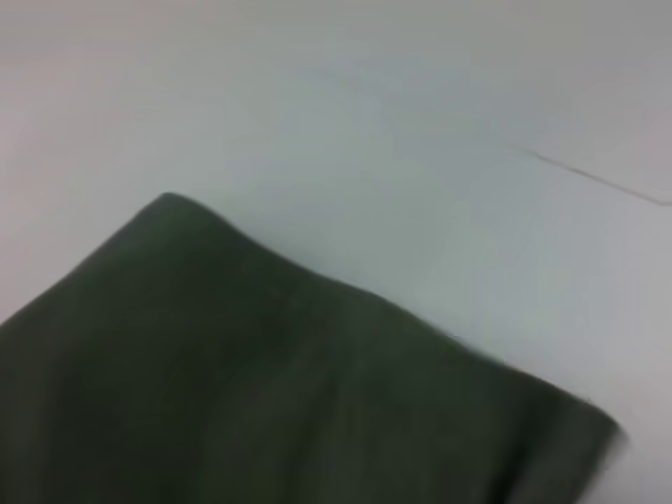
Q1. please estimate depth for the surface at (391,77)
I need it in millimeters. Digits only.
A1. 448

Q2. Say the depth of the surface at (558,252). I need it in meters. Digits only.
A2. 0.33

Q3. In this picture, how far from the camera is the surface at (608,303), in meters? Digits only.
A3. 0.30

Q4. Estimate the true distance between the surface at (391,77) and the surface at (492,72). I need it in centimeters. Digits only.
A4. 7

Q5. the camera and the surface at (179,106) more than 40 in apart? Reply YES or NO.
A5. NO

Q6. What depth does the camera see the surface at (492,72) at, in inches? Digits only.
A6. 17

